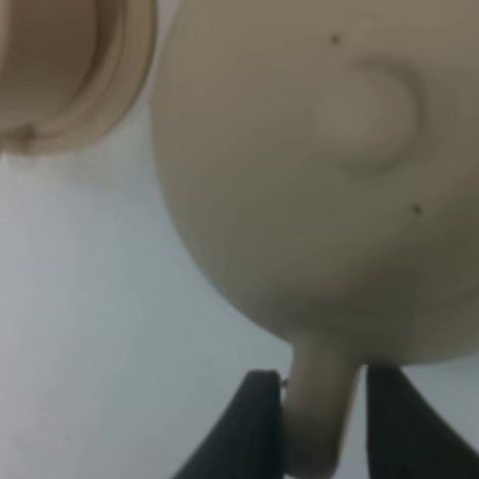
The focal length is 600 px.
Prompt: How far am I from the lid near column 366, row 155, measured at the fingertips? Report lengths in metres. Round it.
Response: 0.05

